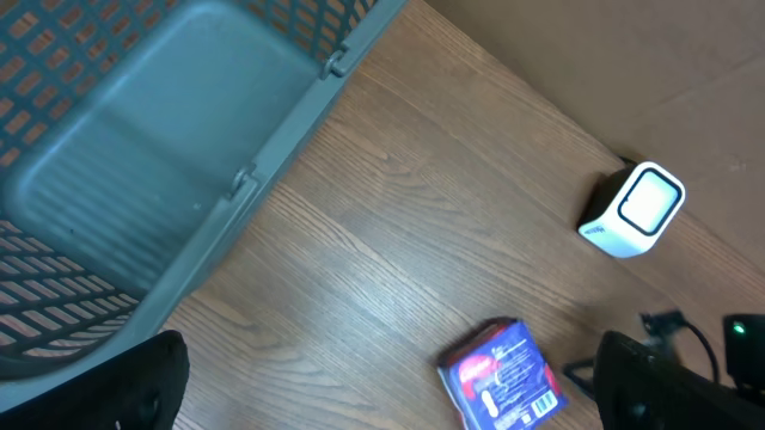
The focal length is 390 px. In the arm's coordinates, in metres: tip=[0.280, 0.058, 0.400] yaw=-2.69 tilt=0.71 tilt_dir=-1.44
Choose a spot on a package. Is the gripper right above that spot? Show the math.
Package: pixel (503, 388)
Where the gripper would land: (295, 308)
Offset right in the image ≈ 0.250 m
Offset up in the image ≈ -0.094 m
Image right, in the arm's axes = (cos(yaw), sin(yaw)) = (cos(-2.69), sin(-2.69)) = (-0.900, -0.436)
Image up, in the arm's axes = (-sin(yaw), cos(yaw)) = (0.436, -0.900)
Move = offset right * image right + offset up * image up = 0.250 * (-0.900, -0.436) + (-0.094) * (0.436, -0.900) = (-0.266, -0.024) m
Goal = tip + move = (0.280, 0.058) + (-0.266, -0.024) = (0.014, 0.034) m
Distance to move = sqrt((-0.266)^2 + (-0.024)^2) = 0.267 m
Lined up (within 0.02 m)? 0.267 >= 0.02, so no
